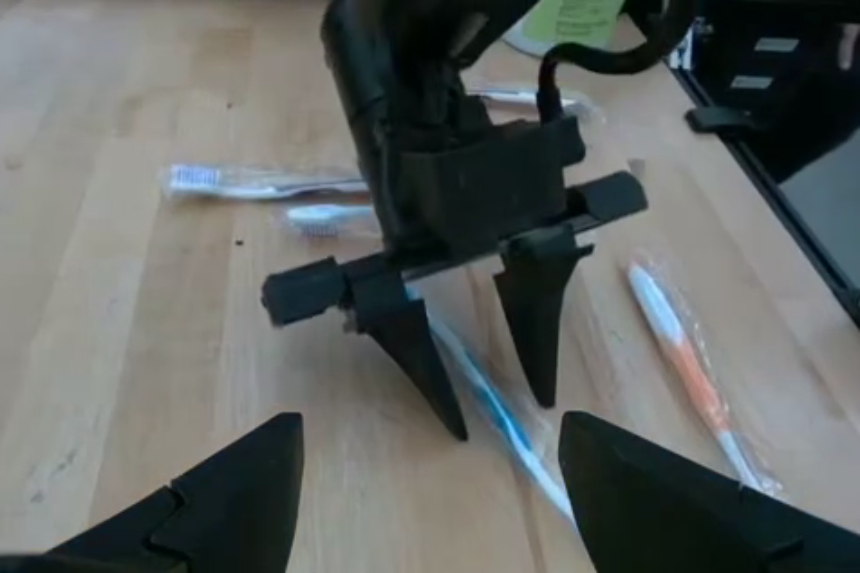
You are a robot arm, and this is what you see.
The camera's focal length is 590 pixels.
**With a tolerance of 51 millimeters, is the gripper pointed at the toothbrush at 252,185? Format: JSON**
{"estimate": false}

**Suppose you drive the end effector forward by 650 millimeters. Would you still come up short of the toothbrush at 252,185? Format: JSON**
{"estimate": false}

